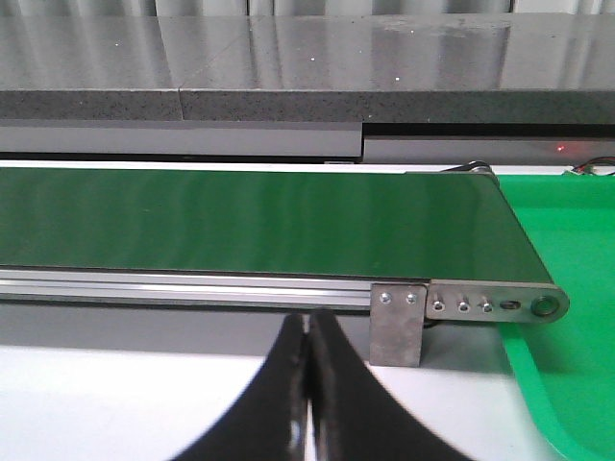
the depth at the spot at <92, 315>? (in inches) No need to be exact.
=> about 15 in
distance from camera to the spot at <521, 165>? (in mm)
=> about 592 mm
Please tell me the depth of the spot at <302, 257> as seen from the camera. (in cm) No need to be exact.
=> about 31 cm
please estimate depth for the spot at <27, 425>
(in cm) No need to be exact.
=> about 29 cm
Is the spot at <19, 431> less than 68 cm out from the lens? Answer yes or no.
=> yes
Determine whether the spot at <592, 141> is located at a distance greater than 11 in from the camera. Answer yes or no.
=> yes
